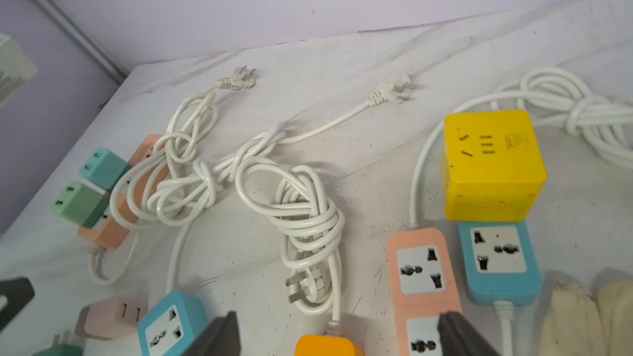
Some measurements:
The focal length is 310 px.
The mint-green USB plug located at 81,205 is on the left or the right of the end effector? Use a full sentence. With respect to the fingers, the mint-green USB plug located at 81,205 is located on the left.
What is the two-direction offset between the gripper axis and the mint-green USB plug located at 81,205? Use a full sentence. The in-plane displacement from the gripper axis to the mint-green USB plug located at 81,205 amounts to 319 mm left and 132 mm down.
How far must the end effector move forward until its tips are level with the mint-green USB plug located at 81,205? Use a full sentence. The approach depth from the fingertips to the mint-green USB plug located at 81,205 is about 249 mm.
